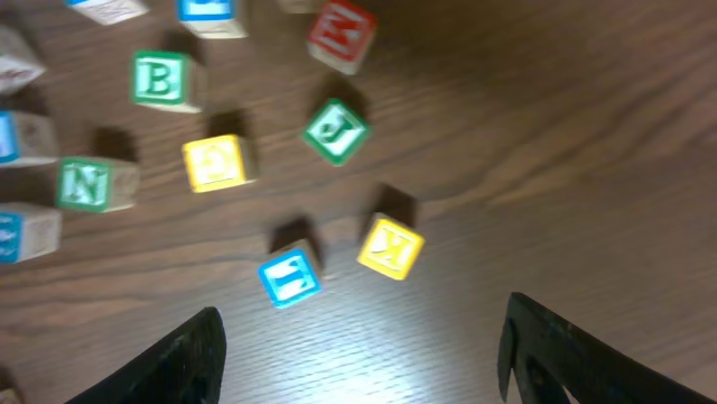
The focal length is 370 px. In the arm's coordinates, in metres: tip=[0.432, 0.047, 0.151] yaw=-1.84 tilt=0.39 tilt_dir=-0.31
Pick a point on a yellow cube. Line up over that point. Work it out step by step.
Yellow cube: pixel (394, 242)
Spot straight below the gripper: (352, 241)
Offset right in the image ≈ 0.026 m
Offset up in the image ≈ 0.004 m
Image right, in the arm's axes = (cos(yaw), sin(yaw)) = (cos(-1.84), sin(-1.84)) = (-0.266, -0.964)
Image up, in the arm's axes = (-sin(yaw), cos(yaw)) = (0.964, -0.266)
Move = offset right × image right + offset up × image up = 0.026 × (-0.266, -0.964) + 0.004 × (0.964, -0.266) = (-0.003, -0.026) m
Target = tip + move = (0.432, 0.047) + (-0.003, -0.026) = (0.429, 0.021) m
Distance to move = √((-0.003)² + (-0.026)²) = 0.026 m
Lined up to begin with (within 0.02 m)? 0.026 ≥ 0.02, so no
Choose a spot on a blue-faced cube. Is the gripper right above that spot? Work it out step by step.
Blue-faced cube: pixel (287, 274)
Spot straight below the gripper: (352, 241)
Offset right in the image ≈ -0.039 m
Offset up in the image ≈ -0.016 m
Image right, in the arm's axes = (cos(yaw), sin(yaw)) = (cos(-1.84), sin(-1.84)) = (-0.266, -0.964)
Image up, in the arm's axes = (-sin(yaw), cos(yaw)) = (0.964, -0.266)
Move = offset right × image right + offset up × image up = -0.039 × (-0.266, -0.964) + (-0.016) × (0.964, -0.266) = (-0.005, 0.042) m
Target = tip + move = (0.432, 0.047) + (-0.005, 0.042) = (0.427, 0.089) m
Distance to move = √((-0.005)² + 0.042²) = 0.042 m
Lined up (within 0.02 m)? 0.042 ≥ 0.02, so no
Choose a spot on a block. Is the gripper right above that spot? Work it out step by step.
Block: pixel (98, 186)
Spot straight below the gripper: (352, 241)
Offset right in the image ≈ -0.152 m
Offset up in the image ≈ 0.037 m
Image right, in the arm's axes = (cos(yaw), sin(yaw)) = (cos(-1.84), sin(-1.84)) = (-0.266, -0.964)
Image up, in the arm's axes = (-sin(yaw), cos(yaw)) = (0.964, -0.266)
Move = offset right × image right + offset up × image up = -0.152 × (-0.266, -0.964) + 0.037 × (0.964, -0.266) = (0.076, 0.137) m
Target = tip + move = (0.432, 0.047) + (0.076, 0.137) = (0.508, 0.184) m
Distance to move = √(0.076² + 0.137²) = 0.157 m
Lined up (within 0.02 m)? 0.157 ≥ 0.02, so no
